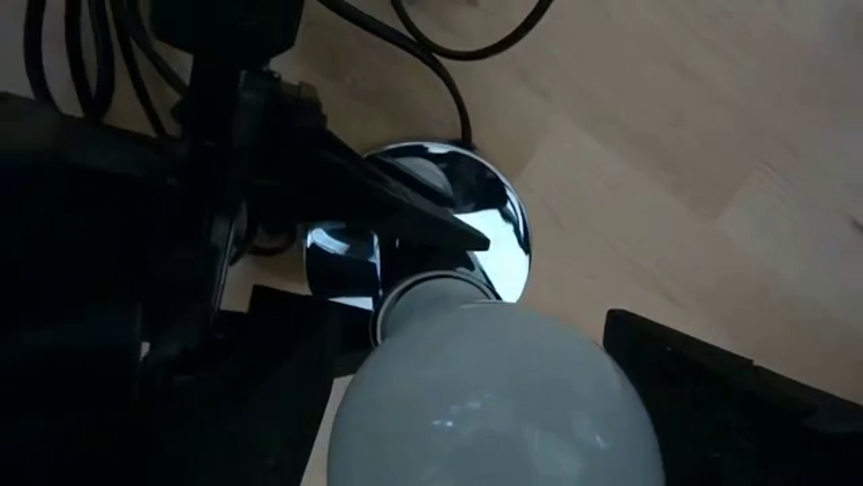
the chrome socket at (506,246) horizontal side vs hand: right
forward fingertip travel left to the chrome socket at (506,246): 90 millimeters
